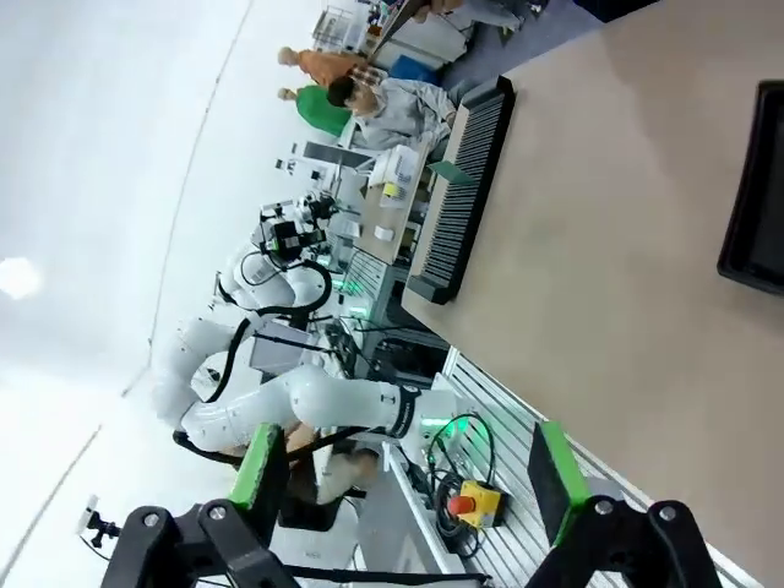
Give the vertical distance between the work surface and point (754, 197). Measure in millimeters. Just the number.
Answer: 24
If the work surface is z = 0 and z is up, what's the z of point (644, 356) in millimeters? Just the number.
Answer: 0
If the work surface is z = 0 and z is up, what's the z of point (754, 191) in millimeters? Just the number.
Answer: 25
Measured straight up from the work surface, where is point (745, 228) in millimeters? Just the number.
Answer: 25
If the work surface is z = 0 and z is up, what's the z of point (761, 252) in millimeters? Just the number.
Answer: 15
